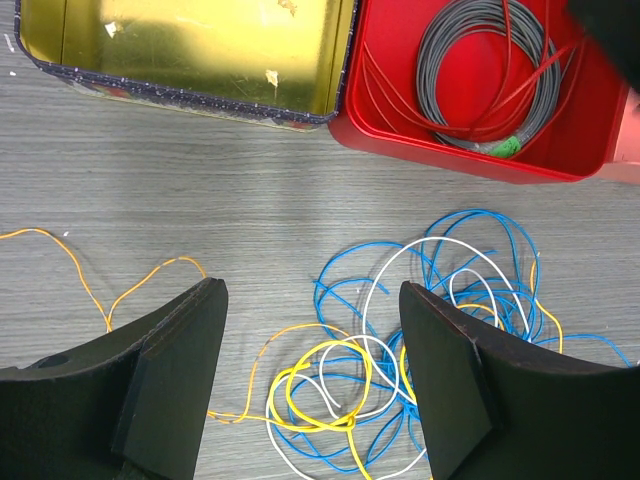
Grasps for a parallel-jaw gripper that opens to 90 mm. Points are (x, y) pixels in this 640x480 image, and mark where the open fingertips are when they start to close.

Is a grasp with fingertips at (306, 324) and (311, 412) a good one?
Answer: Yes

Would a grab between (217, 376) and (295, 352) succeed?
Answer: No

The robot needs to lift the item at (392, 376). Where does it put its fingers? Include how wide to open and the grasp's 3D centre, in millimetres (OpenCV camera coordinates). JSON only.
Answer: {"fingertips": [[332, 324], [351, 436]], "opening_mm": 89, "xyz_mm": [16, 102, 286]}

